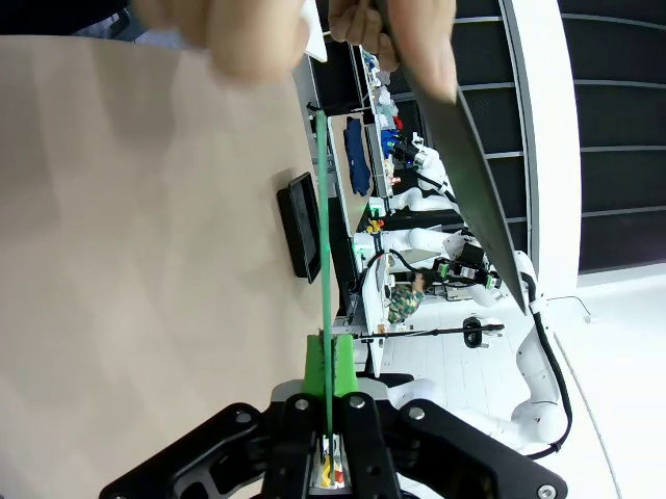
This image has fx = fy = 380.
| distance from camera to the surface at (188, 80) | 0.391 m. |
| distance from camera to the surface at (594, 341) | 3.385 m. |
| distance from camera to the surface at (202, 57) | 0.420 m. |
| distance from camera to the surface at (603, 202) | 4.086 m. |
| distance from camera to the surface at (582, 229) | 4.274 m. |
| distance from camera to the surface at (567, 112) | 3.660 m. |
